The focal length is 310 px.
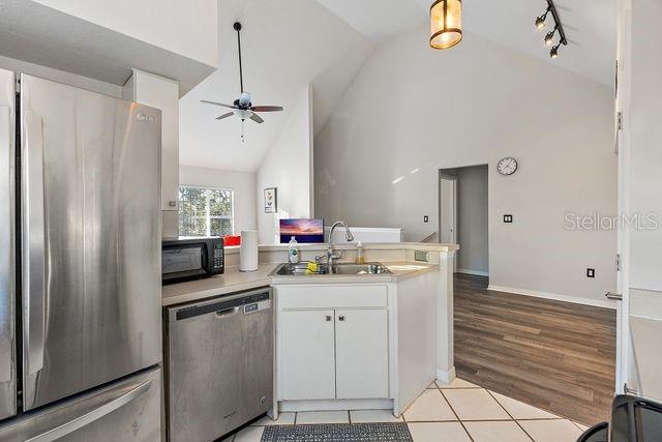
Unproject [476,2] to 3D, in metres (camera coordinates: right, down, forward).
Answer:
(1.77, -2.66, 3.80)

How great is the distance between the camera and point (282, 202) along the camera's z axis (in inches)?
274

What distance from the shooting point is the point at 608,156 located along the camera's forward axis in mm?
3918

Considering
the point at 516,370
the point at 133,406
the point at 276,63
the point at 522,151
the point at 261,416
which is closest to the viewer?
the point at 133,406

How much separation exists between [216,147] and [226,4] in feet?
10.1

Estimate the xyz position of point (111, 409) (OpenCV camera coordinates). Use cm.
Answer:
(-78, 67, 111)

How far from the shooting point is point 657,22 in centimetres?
111

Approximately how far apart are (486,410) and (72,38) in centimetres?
291

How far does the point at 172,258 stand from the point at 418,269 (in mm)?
1483

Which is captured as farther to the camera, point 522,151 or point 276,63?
point 276,63

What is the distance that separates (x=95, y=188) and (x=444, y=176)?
18.7ft

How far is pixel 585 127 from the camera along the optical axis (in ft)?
13.3

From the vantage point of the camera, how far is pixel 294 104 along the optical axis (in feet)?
20.9

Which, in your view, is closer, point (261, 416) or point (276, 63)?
point (261, 416)

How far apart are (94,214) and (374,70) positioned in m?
6.38

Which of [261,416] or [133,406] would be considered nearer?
[133,406]

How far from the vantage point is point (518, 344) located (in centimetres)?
283

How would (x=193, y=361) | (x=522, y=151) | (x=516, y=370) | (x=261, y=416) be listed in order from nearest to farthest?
(x=193, y=361), (x=261, y=416), (x=516, y=370), (x=522, y=151)

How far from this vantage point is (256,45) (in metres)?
4.91

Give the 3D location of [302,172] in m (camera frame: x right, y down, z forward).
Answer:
(-0.58, -1.00, 6.39)

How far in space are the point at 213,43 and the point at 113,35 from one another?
0.46 m

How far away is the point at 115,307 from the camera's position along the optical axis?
113 centimetres

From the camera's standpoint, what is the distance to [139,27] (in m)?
1.37
